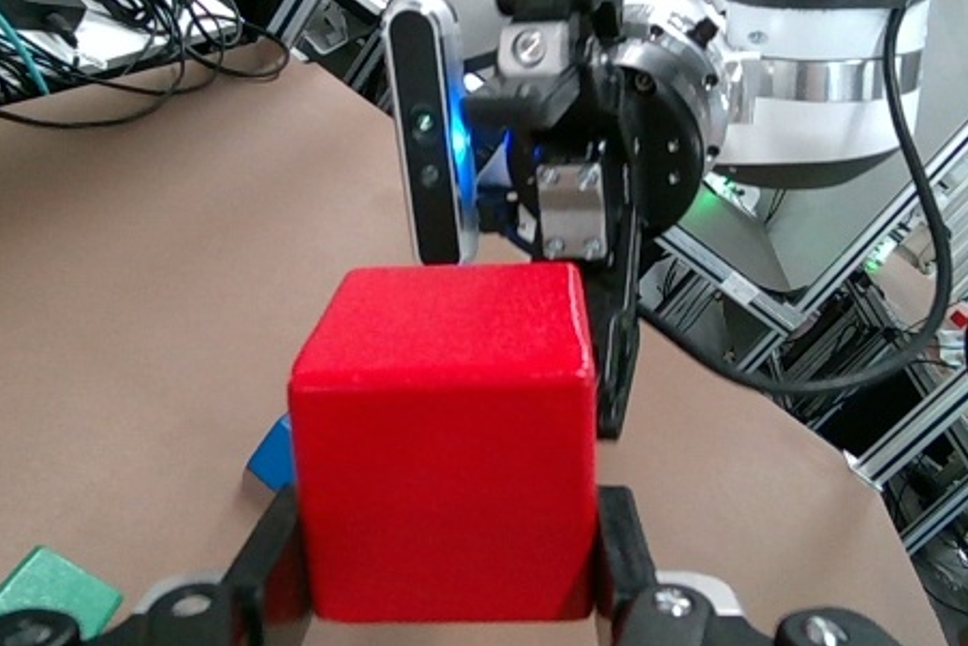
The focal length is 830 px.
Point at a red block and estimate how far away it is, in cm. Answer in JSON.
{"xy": [443, 445], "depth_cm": 13.3}
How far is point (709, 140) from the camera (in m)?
0.35
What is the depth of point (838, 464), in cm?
136.1
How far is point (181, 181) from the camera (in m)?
0.85
